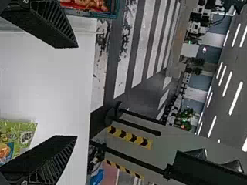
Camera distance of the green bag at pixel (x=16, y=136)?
The green bag at pixel (x=16, y=136) has a depth from the camera of 0.43 m.

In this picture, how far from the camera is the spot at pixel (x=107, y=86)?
The spot at pixel (x=107, y=86) is at a depth of 2.49 m.

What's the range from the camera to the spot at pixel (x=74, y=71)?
The depth of the spot at pixel (x=74, y=71) is 0.60 m.

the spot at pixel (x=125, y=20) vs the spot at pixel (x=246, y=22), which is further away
In this photo, of the spot at pixel (x=125, y=20) and the spot at pixel (x=246, y=22), the more distant one is the spot at pixel (x=246, y=22).

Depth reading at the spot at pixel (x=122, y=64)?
Along the camera's viewing axis, the spot at pixel (x=122, y=64) is 2.73 m out.

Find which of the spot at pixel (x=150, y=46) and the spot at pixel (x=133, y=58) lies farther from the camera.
Between the spot at pixel (x=150, y=46) and the spot at pixel (x=133, y=58), the one lying at greater depth is the spot at pixel (x=150, y=46).

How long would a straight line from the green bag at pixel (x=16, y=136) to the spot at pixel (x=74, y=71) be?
The distance from the green bag at pixel (x=16, y=136) to the spot at pixel (x=74, y=71) is 0.26 m.

